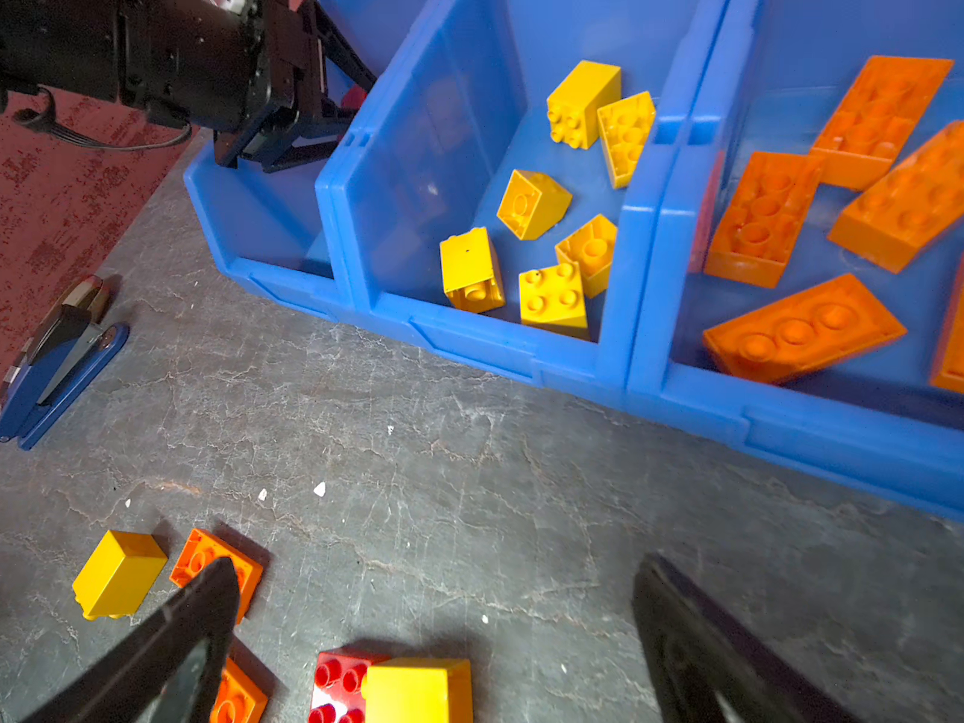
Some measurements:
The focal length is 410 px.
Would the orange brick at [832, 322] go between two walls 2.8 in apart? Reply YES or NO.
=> YES
